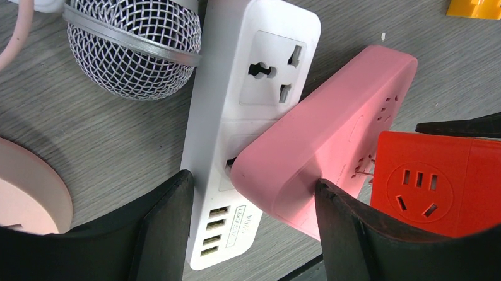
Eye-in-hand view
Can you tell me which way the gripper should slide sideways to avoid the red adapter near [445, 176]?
left
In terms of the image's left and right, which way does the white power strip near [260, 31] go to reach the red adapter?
right
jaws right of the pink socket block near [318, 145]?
No
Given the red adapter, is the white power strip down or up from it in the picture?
up
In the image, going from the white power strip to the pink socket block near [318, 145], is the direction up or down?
down
